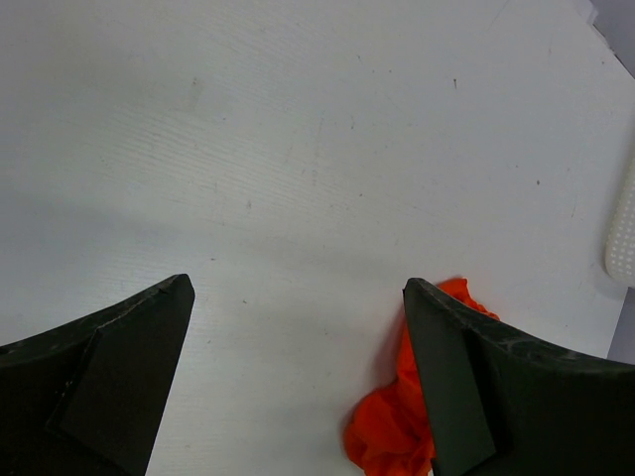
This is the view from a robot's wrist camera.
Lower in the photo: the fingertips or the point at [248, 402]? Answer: the point at [248, 402]
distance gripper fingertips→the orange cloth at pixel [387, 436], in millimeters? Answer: 321 millimeters
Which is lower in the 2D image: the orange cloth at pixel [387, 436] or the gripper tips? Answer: the orange cloth at pixel [387, 436]
